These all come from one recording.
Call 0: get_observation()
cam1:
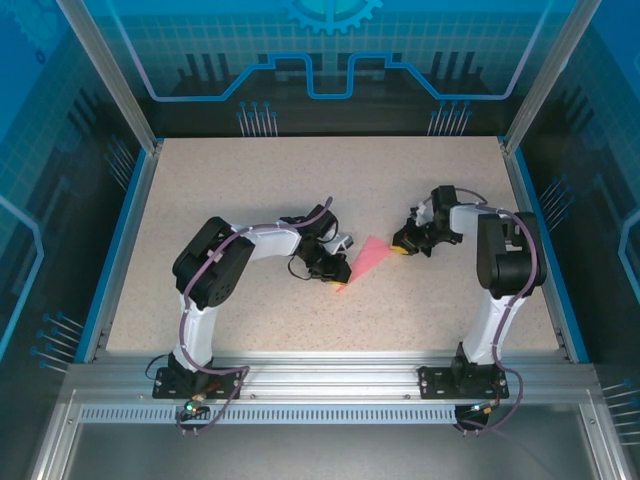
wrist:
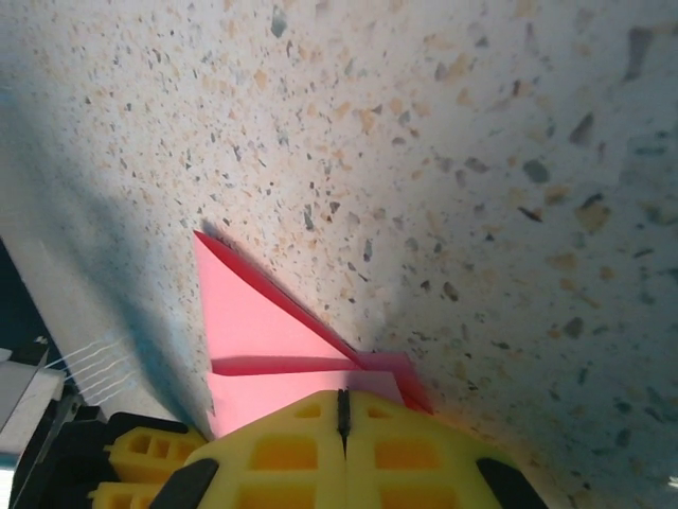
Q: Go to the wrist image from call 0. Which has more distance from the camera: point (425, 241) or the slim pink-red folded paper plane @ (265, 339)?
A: the slim pink-red folded paper plane @ (265, 339)
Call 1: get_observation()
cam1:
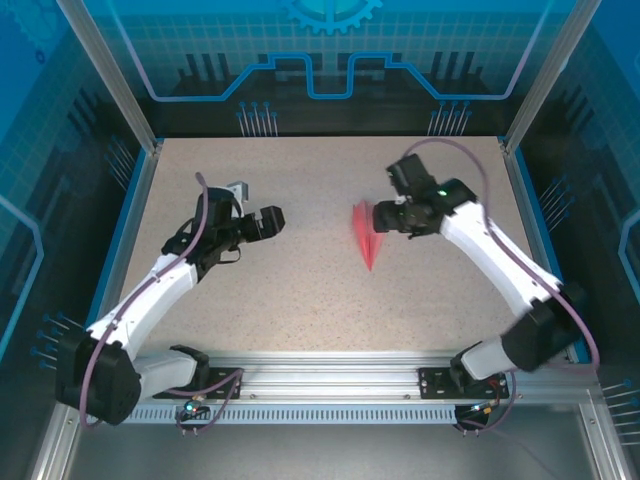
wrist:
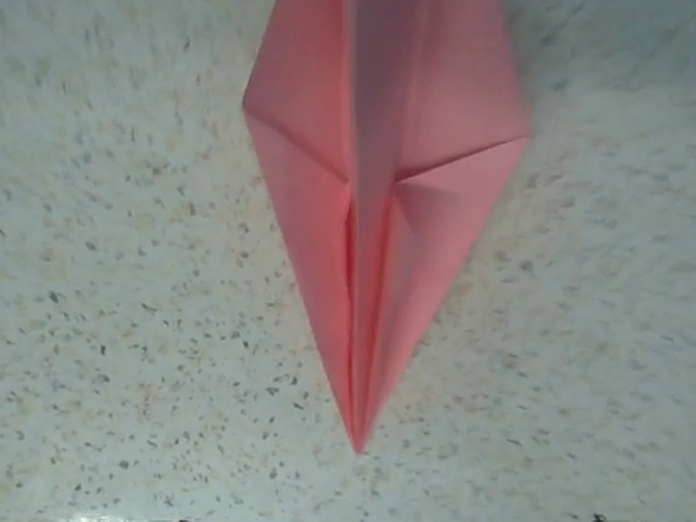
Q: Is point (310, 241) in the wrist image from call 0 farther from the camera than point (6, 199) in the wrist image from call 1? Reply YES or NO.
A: NO
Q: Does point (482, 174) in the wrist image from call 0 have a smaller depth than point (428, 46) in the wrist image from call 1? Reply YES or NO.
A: YES
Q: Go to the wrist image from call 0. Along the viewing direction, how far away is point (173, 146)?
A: 4.6 inches
